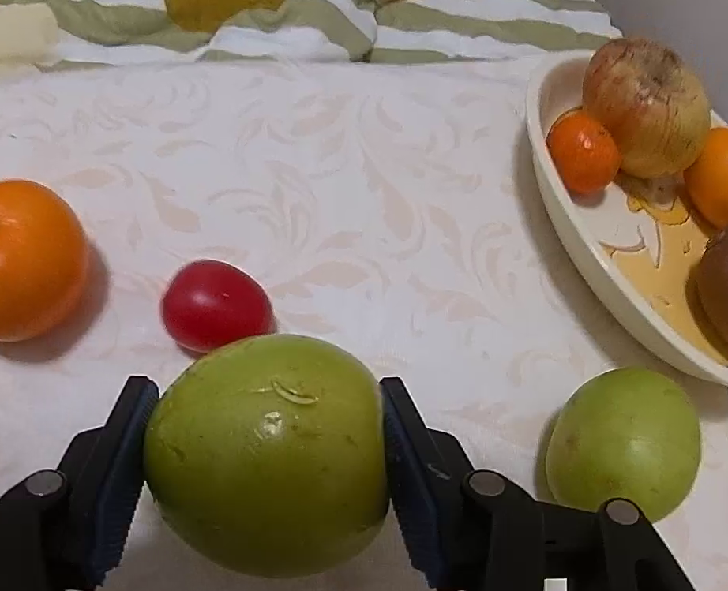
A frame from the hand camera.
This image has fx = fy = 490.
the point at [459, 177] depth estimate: 0.211m
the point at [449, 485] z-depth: 0.079m
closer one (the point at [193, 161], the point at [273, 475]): the point at [273, 475]
